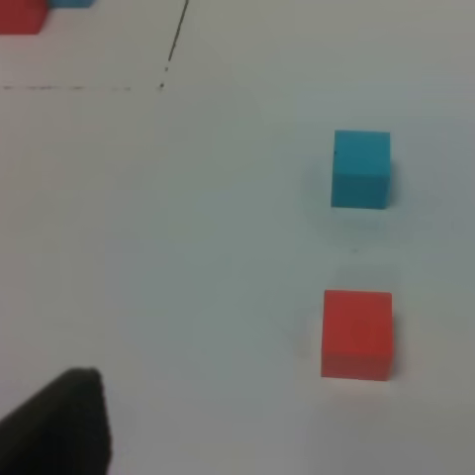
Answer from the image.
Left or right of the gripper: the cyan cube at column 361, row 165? right
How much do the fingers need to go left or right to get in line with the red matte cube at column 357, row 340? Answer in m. right by 0.038 meters
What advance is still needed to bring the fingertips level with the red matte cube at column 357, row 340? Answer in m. approx. 0.193 meters
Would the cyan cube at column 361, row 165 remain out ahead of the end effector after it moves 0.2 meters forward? yes
